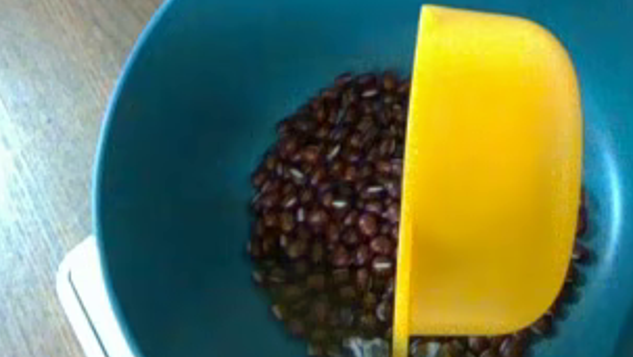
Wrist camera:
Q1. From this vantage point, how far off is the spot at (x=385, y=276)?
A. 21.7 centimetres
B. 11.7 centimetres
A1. A.

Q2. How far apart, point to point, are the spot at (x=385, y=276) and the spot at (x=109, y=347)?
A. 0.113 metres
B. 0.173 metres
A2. A.

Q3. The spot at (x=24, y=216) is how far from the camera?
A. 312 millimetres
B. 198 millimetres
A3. A.

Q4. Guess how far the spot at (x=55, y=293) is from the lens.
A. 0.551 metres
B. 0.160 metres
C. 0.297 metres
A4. C.

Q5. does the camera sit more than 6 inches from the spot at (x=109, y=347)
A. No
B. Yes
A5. B.

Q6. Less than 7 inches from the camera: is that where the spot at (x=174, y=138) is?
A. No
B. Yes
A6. A.

